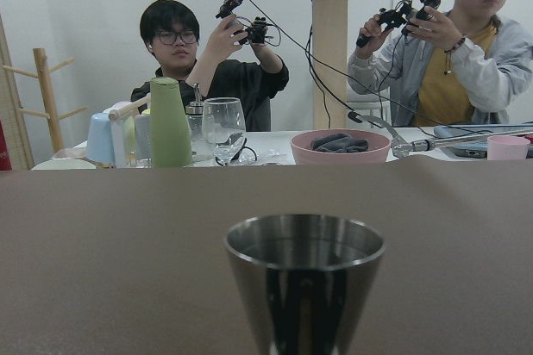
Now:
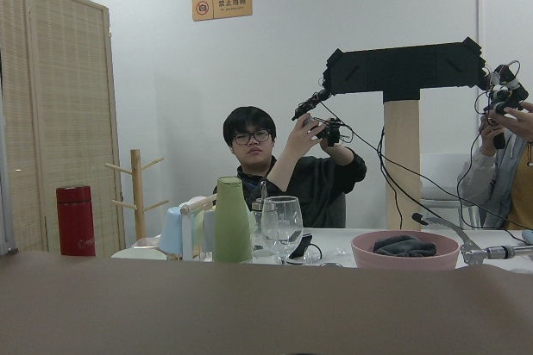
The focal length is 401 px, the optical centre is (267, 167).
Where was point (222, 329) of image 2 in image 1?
[185, 231]
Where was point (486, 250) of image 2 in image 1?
[412, 143]
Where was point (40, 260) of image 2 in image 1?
out of view
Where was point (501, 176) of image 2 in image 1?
[411, 78]
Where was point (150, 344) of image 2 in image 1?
[112, 251]
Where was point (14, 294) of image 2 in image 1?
out of view
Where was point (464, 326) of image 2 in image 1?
[410, 209]
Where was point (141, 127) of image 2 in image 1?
[32, 26]
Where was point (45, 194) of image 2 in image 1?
out of view
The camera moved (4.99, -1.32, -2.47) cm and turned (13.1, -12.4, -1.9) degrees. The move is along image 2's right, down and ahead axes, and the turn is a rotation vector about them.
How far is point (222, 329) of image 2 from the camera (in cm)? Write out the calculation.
Same point in image 1: (185, 231)
Lens distortion: small
Without the rotation = (185, 231) rotated by (-13.1, 12.4, 1.9) degrees = (267, 327)
Parallax in x = 267 - 222 = 45 px
Pixels from centre = 267 - 267 = 0 px
Depth = (focal length * move right - pixels from centre * move ahead) / parallax = (401 * 4.99 - 0 * (-2.47)) / 45 = (2000.99 - 0) / 45 = 2000.99 / 45 = 44.5 cm
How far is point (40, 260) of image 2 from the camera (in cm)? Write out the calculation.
Same point in image 1: out of view, so can't triangulate
Depth by eye ≈ 71.7 cm
